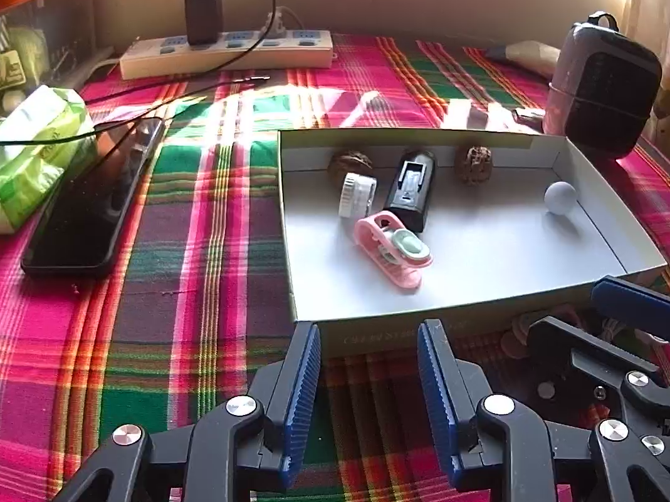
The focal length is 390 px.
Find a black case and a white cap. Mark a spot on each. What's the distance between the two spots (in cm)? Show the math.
Black case: at (410, 188), depth ≈ 24.0 cm
White cap: at (357, 194), depth ≈ 22.5 cm
Gap in the image plane ≈ 3.3 cm
Depth gap = 24.0 − 22.5 = 1.5 cm
Distance = √(gap in the image plane² + depth gap²) = √(3.3² + 1.5²) = 3.6 cm
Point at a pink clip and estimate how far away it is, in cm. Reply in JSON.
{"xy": [390, 250], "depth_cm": 20.4}
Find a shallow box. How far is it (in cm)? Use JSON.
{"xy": [581, 291], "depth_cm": 18.4}
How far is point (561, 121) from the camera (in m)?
0.33
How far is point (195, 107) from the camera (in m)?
0.32
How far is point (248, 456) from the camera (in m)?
0.07
